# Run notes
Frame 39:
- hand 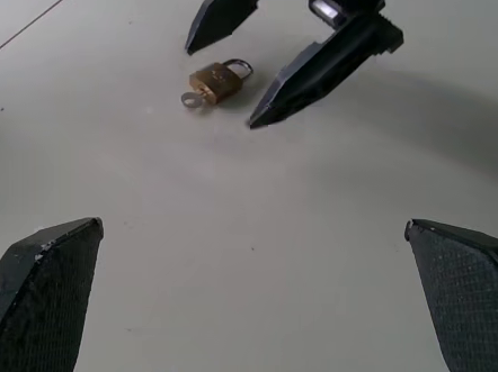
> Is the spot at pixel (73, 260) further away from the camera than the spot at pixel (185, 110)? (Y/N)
N
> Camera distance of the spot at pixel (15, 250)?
It's roughly 7.1 cm from the lens.
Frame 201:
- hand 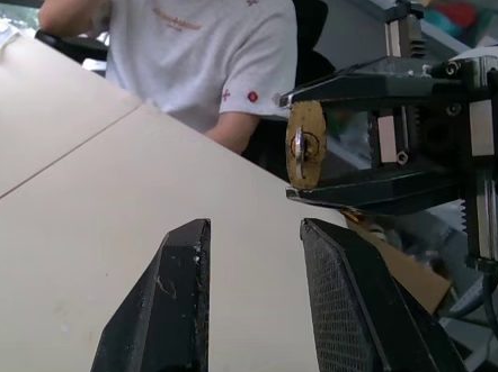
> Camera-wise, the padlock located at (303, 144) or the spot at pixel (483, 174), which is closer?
The padlock located at (303, 144) is in front.
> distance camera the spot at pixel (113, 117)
58.6 cm.
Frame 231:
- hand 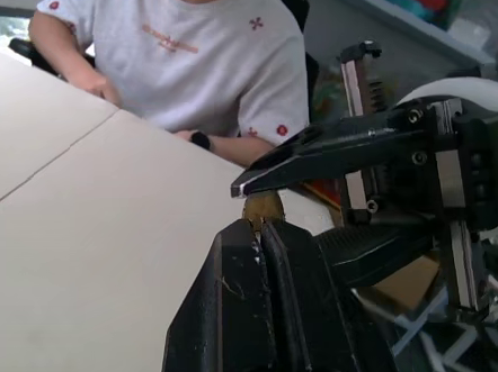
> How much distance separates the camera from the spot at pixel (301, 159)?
That's 11.3 cm.
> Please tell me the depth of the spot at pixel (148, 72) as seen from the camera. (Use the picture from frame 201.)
Around 88.2 cm.
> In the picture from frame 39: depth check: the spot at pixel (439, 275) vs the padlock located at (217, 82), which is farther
I'd go with the padlock located at (217, 82).
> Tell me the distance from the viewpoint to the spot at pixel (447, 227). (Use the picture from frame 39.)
Maybe 9.6 cm.
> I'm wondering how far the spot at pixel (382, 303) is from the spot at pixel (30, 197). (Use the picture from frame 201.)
I'd say 35.0 cm.
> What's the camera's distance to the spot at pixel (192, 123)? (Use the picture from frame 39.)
Estimated at 26.0 cm.
